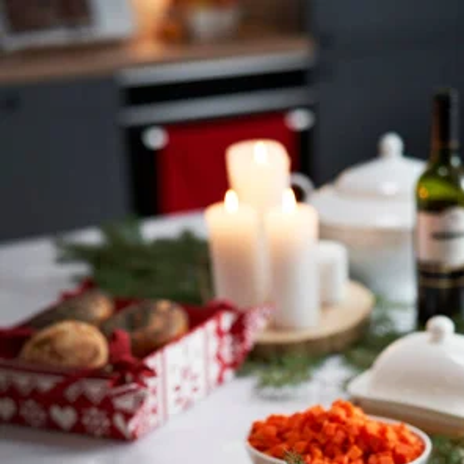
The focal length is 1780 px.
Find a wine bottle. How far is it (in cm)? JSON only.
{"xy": [444, 223], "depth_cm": 198.8}
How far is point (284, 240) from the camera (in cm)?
206.1
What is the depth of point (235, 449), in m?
1.825
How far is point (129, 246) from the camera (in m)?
2.453
